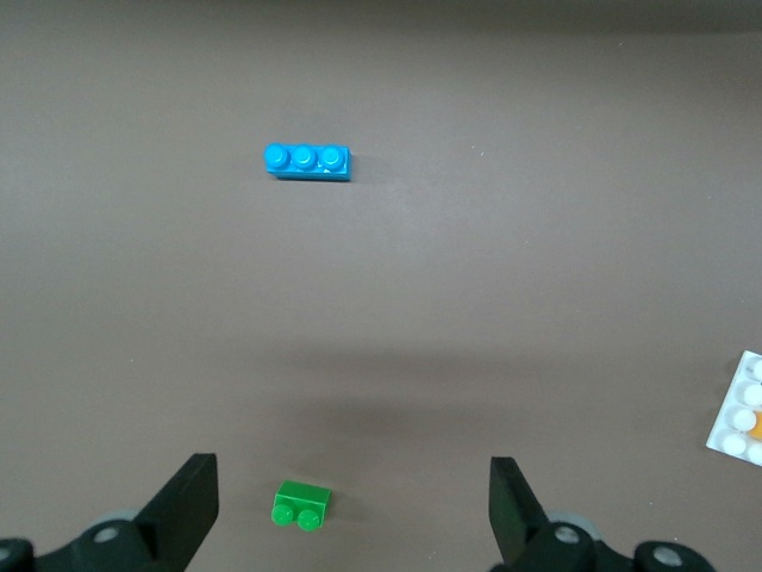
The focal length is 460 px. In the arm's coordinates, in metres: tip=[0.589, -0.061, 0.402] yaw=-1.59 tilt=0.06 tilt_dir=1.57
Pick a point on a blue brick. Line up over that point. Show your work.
Blue brick: at (307, 161)
Where the gripper would land: (397, 311)
Error right in the picture ≈ -0.095 m
Error up in the picture ≈ 0.176 m
Picture right, in the arm's axes = (cos(yaw), sin(yaw)) = (cos(-1.59), sin(-1.59)) = (-0.019, -1.000)
Picture up, in the arm's axes = (-sin(yaw), cos(yaw)) = (1.000, -0.019)
Move = error right · picture right + error up · picture up = -0.095 · (-0.019, -1.000) + 0.176 · (1.000, -0.019) = (0.178, 0.092) m
Target = tip + move = (0.589, -0.061) + (0.178, 0.092) = (0.767, 0.031) m
Distance to move = √(0.178² + 0.092²) = 0.200 m
Lined up before the move (within 0.02 m)? 0.200 ≥ 0.02, so no
